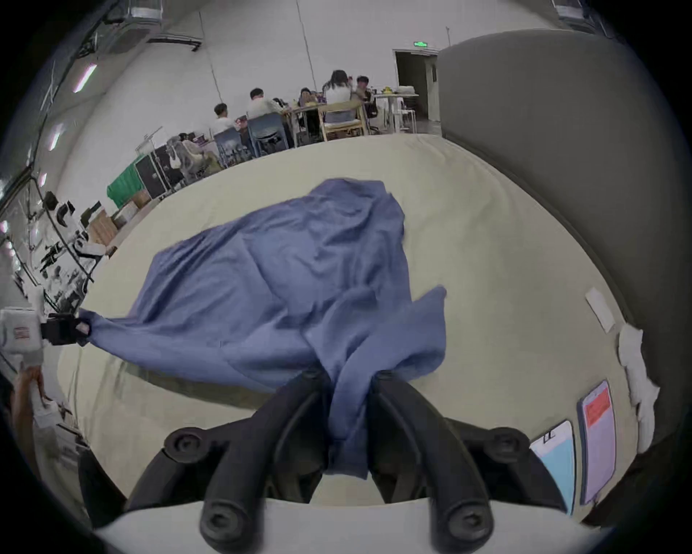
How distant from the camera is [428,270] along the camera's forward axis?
0.280m

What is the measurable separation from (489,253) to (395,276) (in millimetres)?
172

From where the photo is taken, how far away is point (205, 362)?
186 millimetres

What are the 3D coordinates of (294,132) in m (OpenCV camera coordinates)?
(-0.844, -2.383, 2.797)

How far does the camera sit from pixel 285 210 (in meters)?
0.432

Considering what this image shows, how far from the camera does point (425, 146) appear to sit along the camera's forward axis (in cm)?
71.6

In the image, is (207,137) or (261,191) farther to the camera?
(207,137)

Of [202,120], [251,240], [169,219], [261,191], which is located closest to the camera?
[251,240]

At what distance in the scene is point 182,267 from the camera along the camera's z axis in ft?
1.225

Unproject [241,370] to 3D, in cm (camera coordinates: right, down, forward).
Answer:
(-9.1, 8.1, 15.4)

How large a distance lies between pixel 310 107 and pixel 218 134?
4.946ft

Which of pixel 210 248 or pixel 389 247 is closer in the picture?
pixel 389 247

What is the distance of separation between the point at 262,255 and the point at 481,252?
1.226 ft

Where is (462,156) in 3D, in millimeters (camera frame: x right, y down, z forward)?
(435, -452, 608)

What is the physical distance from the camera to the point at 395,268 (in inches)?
11.11

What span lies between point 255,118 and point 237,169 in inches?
76.53

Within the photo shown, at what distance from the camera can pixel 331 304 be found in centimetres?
25.1

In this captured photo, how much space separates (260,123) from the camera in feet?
6.931

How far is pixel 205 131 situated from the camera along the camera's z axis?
4159 mm

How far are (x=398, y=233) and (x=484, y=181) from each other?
1.291 ft

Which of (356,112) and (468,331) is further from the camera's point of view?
(356,112)

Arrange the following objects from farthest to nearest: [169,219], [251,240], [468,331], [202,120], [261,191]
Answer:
[202,120] > [169,219] > [261,191] > [251,240] > [468,331]

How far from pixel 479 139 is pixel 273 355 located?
0.926 m
